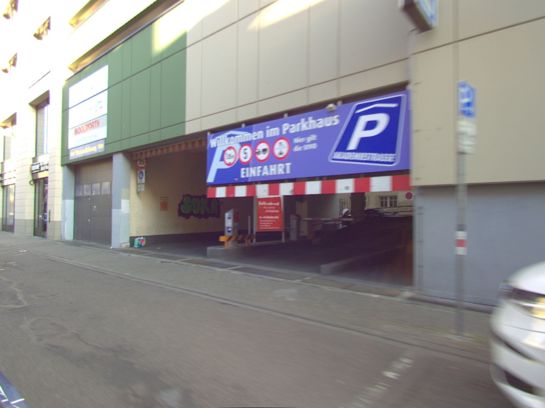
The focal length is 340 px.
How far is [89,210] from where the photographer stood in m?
16.6

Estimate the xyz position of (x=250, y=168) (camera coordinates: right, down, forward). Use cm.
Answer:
(-60, -93, 920)

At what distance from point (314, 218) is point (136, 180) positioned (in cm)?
800

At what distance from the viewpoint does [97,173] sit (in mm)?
16047

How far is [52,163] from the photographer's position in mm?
17949

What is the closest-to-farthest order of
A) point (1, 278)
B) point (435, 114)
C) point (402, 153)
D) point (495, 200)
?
1. point (495, 200)
2. point (435, 114)
3. point (402, 153)
4. point (1, 278)

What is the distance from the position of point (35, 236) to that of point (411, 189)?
22.8 m

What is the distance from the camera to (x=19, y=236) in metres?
21.6

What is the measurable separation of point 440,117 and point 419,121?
0.34 meters

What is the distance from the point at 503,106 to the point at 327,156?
3.26m

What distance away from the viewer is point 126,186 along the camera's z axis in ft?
45.9

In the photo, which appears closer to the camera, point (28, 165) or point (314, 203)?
point (314, 203)

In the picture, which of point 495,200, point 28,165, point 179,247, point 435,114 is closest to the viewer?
point 495,200

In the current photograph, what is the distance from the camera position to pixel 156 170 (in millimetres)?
15410

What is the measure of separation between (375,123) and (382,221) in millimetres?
13853

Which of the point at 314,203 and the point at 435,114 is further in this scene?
the point at 314,203

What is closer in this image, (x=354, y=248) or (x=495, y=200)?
(x=495, y=200)

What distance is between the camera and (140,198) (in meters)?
14.8

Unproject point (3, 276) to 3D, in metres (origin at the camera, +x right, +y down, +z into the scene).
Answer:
(-6.63, 1.74, 8.13)

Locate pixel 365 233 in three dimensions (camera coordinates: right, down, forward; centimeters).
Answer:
(446, 138, 1655)

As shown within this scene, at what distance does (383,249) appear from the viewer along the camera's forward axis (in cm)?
1285

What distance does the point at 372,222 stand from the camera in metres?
19.4

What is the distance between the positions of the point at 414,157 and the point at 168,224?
484 inches
